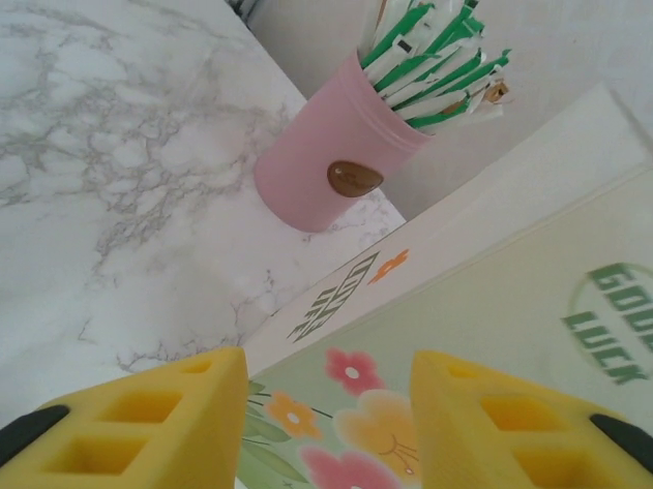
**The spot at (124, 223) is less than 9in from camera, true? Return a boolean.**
false

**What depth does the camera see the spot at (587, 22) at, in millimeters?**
453mm

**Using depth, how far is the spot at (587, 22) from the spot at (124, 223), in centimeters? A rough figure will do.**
53cm

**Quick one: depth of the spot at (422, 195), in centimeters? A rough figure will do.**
62cm

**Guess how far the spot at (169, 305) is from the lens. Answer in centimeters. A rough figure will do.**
28cm

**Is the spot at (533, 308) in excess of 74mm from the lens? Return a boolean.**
true

